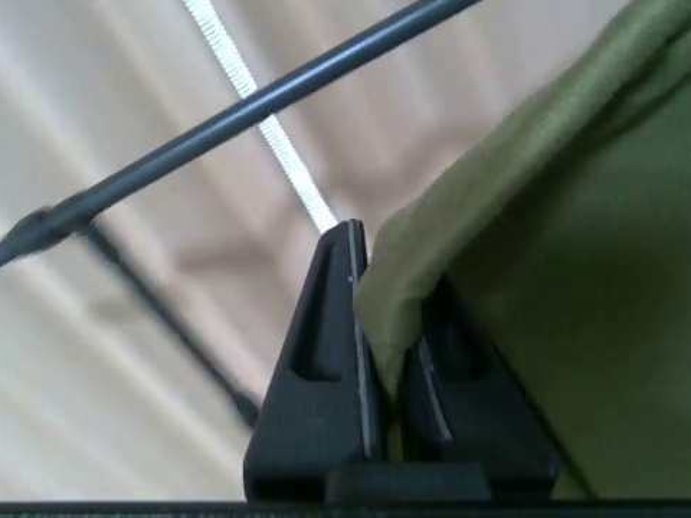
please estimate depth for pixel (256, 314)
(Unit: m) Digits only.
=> 0.758
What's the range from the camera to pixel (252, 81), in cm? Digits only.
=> 56.9
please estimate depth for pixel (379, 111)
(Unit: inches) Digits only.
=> 24.0
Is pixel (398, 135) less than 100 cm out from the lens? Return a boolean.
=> true
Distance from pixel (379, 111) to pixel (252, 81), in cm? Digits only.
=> 16.3
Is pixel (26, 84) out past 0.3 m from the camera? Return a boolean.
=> true
